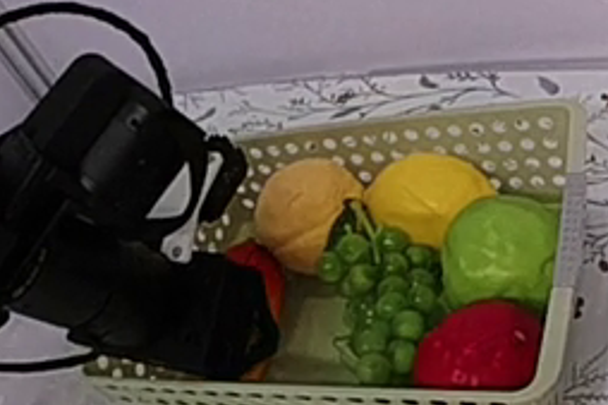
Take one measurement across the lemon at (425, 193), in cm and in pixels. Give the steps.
Real size ~ 6.0 cm
Opposite edges: (392, 227), (460, 159)
Apparent size = sqrt((460 - 392)**2 + (227 - 159)**2) = 96 px
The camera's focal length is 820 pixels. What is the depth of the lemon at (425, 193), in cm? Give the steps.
Distance = focal length * real size / apparent size = 820 * 6.0 / 96 = 51.2 cm
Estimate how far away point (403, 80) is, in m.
0.68
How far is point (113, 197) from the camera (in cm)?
35.9
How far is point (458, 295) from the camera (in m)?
0.45
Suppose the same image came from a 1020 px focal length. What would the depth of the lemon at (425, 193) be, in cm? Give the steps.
Distance = focal length * real size / apparent size = 1020 * 6.0 / 96 = 63.8 cm
